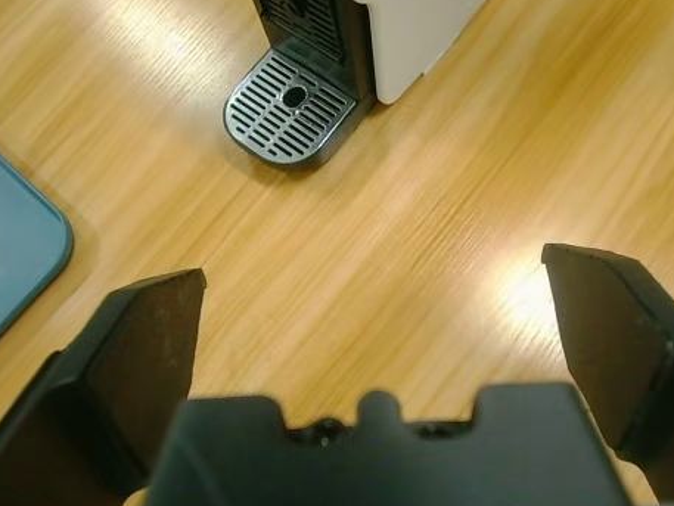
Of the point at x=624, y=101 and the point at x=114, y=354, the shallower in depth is the point at x=114, y=354.
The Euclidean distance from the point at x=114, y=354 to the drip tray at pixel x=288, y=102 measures twenty-eight centimetres.
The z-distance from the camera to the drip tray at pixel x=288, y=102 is thirty-four centimetres.
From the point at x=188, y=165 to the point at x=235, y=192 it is five centimetres.
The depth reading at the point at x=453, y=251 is thirty-one centimetres.
